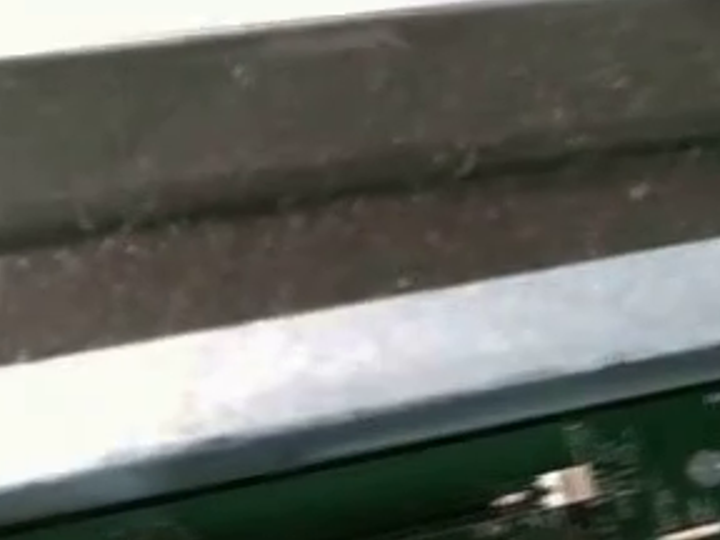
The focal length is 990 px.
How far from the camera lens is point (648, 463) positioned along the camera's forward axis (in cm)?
20.6

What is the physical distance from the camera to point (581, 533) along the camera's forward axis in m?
0.190

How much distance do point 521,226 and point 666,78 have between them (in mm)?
11

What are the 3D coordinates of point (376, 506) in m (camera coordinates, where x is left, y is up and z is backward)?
(-0.003, -0.046, -0.190)

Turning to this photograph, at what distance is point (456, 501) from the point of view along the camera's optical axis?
0.635ft

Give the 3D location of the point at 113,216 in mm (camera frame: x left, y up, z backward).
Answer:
(11, 2, -43)

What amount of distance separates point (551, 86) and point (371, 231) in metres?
0.011

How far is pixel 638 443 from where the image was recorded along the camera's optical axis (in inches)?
8.12

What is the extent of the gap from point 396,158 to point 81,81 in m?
0.014

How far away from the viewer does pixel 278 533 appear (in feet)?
0.607

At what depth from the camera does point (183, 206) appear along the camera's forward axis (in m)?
0.044

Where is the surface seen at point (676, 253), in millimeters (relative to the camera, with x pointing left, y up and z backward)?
(-16, 1, -49)

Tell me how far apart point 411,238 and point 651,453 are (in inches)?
6.88

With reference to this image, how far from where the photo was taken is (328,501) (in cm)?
18.9

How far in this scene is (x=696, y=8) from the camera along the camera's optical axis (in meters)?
0.052

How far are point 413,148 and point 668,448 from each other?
0.178 m

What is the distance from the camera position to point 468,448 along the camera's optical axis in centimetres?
19.8
